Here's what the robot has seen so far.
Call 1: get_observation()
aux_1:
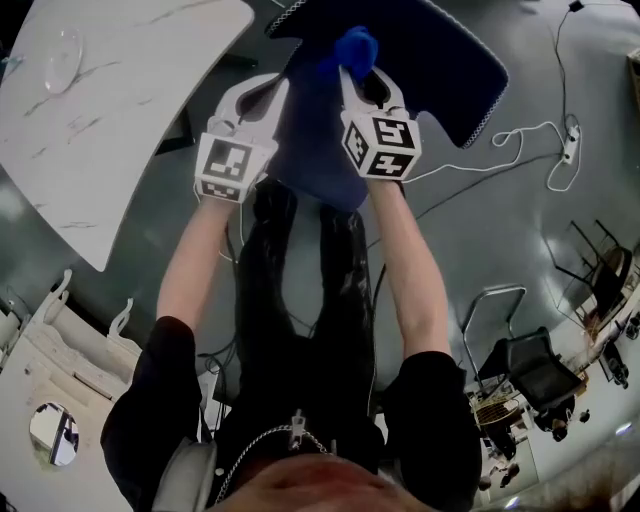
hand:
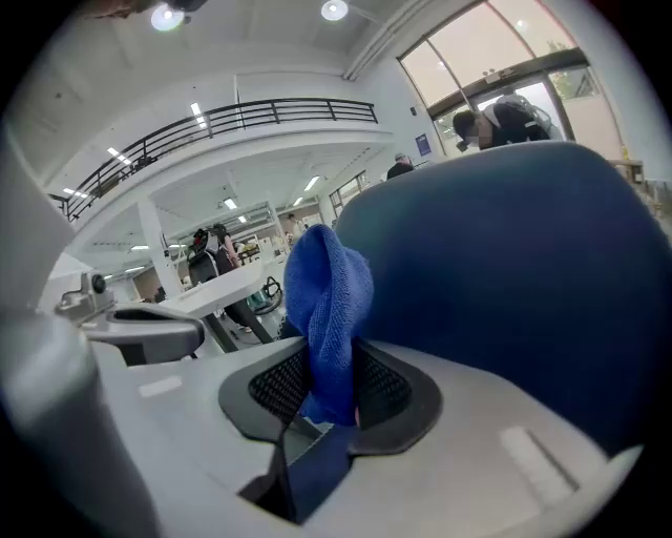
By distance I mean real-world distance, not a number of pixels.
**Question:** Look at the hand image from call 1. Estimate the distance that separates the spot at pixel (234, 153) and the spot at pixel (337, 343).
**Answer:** ~317 centimetres

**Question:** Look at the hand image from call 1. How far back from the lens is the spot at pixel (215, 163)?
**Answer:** ~195 centimetres

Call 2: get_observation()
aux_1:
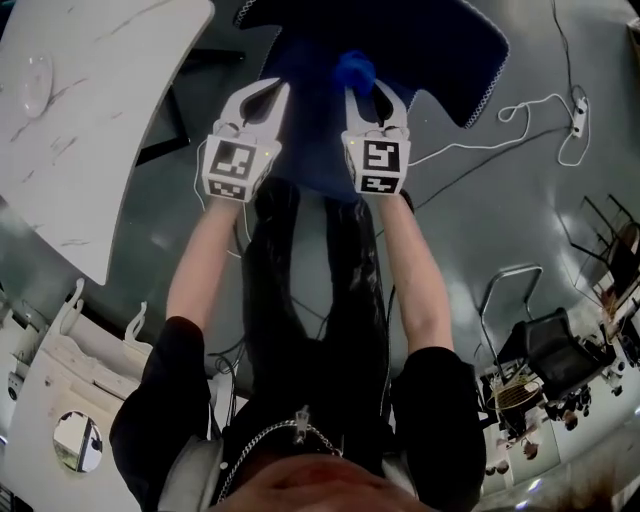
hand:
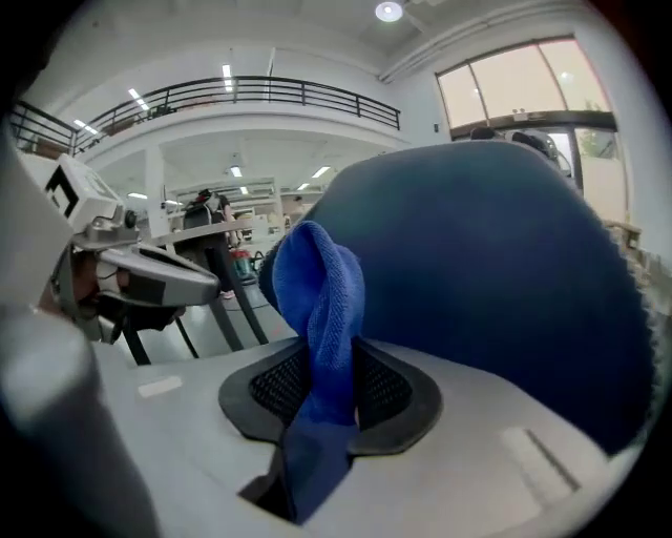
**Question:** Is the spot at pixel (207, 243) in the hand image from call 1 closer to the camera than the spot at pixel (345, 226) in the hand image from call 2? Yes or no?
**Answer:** No

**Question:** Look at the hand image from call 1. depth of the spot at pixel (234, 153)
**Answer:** ~205 centimetres

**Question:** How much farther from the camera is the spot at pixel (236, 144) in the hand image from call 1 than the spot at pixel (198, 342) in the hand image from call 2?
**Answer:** 111 centimetres

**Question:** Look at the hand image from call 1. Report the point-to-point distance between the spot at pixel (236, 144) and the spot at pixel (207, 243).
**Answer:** ~199 centimetres

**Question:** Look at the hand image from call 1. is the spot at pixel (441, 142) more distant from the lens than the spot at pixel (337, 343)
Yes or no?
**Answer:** Yes

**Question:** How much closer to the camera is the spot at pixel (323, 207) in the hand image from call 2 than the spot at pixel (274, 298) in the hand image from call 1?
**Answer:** 215 centimetres

